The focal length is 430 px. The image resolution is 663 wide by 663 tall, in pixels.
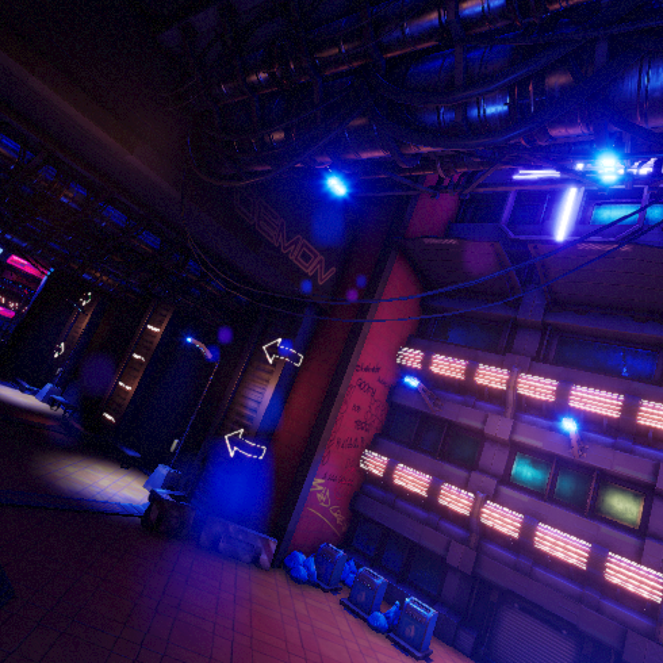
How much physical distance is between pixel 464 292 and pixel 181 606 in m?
15.3

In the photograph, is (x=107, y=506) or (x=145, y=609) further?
(x=107, y=506)

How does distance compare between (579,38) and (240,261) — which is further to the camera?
(240,261)

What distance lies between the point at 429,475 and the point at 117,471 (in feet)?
41.6

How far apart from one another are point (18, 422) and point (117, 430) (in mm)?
4280

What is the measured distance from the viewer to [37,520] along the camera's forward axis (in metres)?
10.7

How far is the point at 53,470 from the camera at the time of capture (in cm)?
1460

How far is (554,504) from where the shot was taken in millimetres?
15310

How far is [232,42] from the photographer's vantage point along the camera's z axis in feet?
29.8

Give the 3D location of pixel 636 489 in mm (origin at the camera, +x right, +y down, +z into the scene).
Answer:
(9435, 4872, 14594)

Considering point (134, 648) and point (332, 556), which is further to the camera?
point (332, 556)

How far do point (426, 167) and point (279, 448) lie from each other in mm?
11495

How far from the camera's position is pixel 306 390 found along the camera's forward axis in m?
17.1

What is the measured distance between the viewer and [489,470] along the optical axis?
16761mm

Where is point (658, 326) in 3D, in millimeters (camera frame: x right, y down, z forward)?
(10844, -212, 15449)

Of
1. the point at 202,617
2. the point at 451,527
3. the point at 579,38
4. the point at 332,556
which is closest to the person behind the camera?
the point at 579,38

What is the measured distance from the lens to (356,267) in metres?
18.2

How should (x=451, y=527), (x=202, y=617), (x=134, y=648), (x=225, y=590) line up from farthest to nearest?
1. (x=451, y=527)
2. (x=225, y=590)
3. (x=202, y=617)
4. (x=134, y=648)

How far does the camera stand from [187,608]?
989 centimetres

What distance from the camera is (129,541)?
1183 cm

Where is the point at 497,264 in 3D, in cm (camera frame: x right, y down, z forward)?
(601, -251, 1638)

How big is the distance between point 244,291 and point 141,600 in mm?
12854

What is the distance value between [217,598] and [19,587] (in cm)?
464
